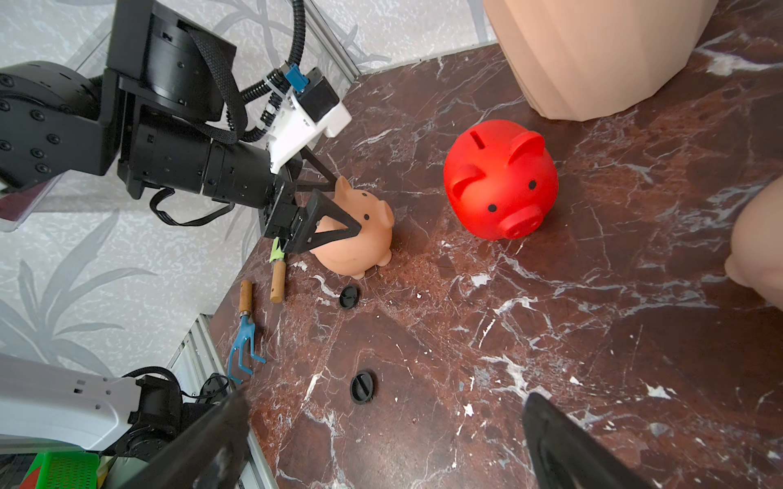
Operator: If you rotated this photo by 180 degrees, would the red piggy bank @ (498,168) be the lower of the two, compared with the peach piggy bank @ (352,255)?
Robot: yes
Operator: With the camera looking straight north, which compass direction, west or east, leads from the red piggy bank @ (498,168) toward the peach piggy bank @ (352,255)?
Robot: west
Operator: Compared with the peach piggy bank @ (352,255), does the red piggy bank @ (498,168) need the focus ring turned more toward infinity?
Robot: no
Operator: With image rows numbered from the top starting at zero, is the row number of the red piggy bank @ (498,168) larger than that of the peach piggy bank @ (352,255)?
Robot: no
